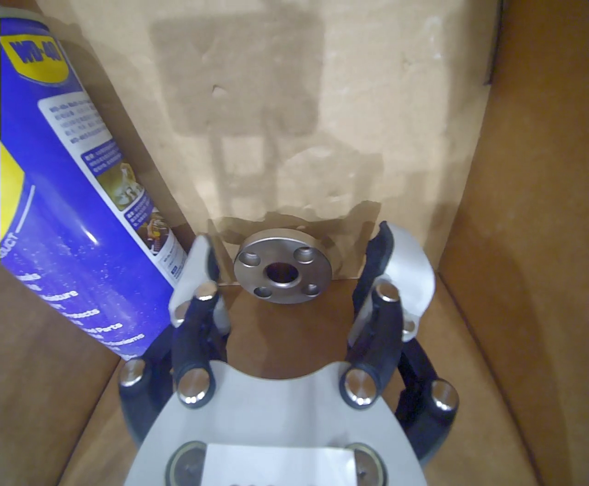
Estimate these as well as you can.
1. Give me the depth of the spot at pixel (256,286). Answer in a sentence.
It's roughly 0.128 m from the lens.
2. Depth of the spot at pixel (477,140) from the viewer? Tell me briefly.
Maybe 0.091 m.
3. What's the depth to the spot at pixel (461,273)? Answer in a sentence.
I'd say 0.116 m.
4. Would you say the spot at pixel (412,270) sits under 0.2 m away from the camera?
yes
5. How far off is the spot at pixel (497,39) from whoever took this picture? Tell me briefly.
0.068 m, roughly.
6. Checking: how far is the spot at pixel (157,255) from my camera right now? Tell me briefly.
Maybe 0.101 m.
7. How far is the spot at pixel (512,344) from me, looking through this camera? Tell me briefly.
About 0.081 m from the camera.
